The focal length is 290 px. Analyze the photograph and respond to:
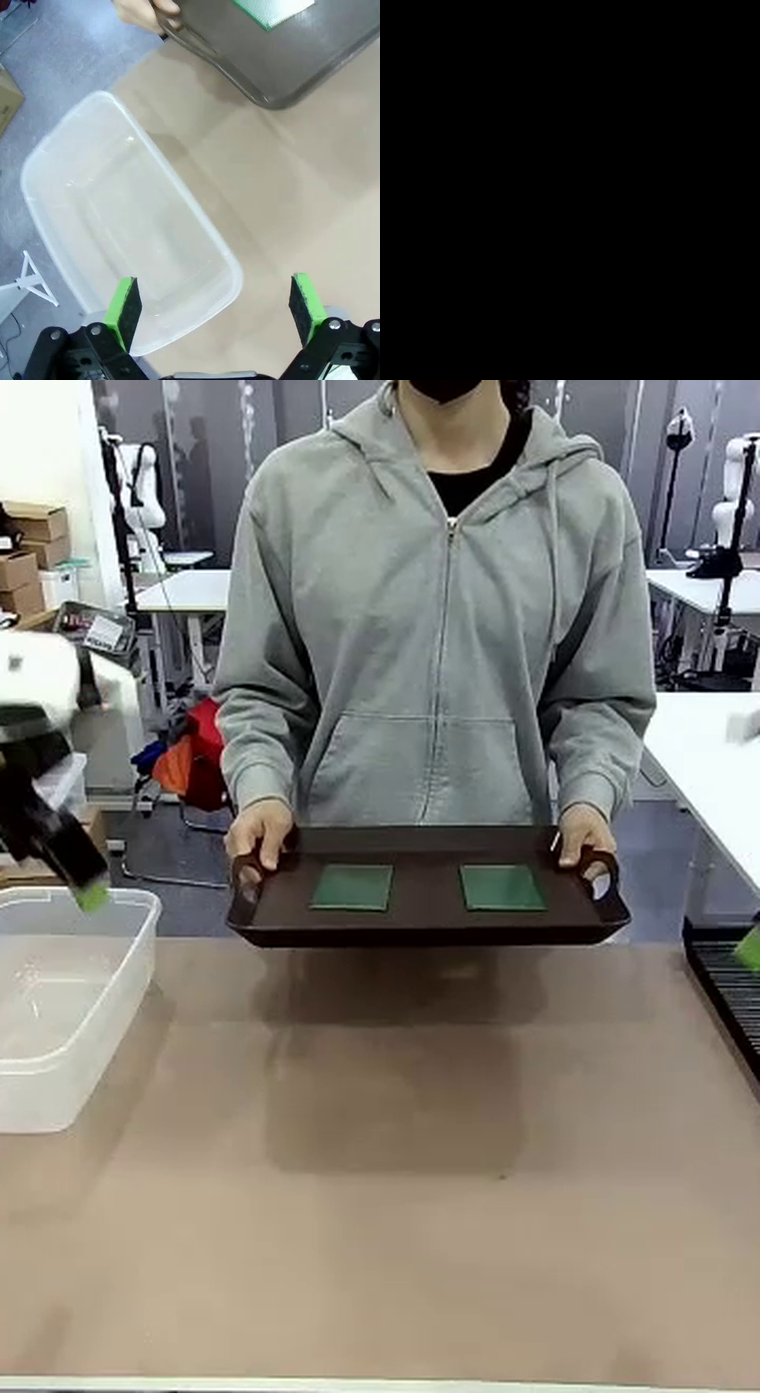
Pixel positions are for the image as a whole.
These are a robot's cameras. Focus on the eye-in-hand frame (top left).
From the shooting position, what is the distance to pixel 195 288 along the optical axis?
0.416 m

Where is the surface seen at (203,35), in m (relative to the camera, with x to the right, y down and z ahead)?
(0.012, -0.176, 0.294)

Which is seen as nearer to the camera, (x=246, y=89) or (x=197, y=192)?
(x=246, y=89)

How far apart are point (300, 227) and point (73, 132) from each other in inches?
14.22

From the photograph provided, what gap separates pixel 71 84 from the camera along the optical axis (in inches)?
61.52

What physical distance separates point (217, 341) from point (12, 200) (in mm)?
1714

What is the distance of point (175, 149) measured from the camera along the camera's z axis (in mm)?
439

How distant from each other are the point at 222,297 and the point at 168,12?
0.343 metres

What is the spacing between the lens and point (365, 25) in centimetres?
22.4

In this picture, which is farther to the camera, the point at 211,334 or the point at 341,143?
the point at 211,334

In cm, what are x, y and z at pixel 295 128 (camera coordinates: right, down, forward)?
(15.6, -9.3, 39.7)

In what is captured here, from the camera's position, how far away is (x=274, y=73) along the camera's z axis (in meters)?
0.261

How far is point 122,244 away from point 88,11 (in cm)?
185.5

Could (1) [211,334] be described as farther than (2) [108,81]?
No

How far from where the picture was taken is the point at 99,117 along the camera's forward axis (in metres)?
0.394

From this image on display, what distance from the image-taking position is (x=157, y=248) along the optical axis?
0.435m

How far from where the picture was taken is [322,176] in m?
0.384
